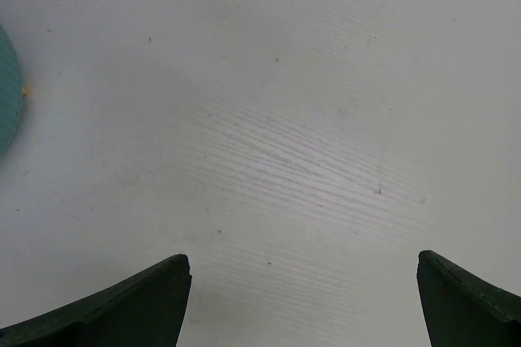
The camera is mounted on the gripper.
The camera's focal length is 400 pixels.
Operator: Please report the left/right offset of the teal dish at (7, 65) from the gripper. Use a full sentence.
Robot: The side-to-side move that centers the gripper on the teal dish is 6.3 inches to the left.
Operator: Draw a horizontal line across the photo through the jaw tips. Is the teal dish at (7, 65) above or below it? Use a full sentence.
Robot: The teal dish at (7, 65) appears above the jaw tips in the photo.
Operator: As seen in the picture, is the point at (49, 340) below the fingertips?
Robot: Yes.
